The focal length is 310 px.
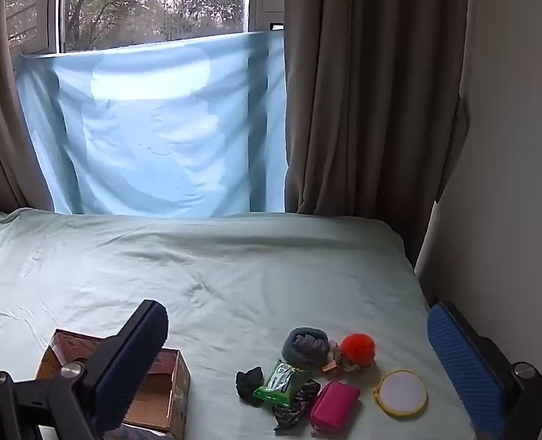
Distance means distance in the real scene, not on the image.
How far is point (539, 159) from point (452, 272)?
18.70 inches

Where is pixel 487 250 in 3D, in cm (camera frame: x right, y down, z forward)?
(55.7, 8.1, 65.4)

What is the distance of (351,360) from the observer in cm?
53.8

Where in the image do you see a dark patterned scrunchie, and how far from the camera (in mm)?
(296,409), 476 mm

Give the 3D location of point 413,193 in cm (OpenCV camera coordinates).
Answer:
(48.2, -9.1, 96.7)

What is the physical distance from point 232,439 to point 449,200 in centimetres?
88.3

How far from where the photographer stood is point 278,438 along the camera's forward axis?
0.450m

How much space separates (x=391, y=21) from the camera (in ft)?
2.220

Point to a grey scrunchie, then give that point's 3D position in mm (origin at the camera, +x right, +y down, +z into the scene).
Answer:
(307, 345), at (67, 243, 562)

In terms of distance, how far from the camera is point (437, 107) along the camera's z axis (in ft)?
2.588

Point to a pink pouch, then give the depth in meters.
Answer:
[336, 409], 0.464 meters

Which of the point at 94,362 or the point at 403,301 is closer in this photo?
the point at 94,362

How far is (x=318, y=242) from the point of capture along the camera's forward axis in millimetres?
880

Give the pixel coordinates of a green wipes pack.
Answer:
(283,384)

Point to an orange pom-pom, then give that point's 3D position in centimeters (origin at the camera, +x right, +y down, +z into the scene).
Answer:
[358, 347], at (16.5, 24.6, 53.9)

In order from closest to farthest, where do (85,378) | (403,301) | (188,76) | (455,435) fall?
(85,378)
(455,435)
(403,301)
(188,76)

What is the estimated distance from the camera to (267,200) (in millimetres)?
1229

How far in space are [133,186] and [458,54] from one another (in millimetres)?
1300

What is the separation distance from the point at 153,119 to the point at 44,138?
0.568 metres

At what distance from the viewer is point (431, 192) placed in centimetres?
90.5

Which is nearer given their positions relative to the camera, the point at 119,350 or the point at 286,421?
the point at 119,350

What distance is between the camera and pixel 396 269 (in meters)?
0.794

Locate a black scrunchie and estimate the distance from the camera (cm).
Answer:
[249,384], 53.0 cm
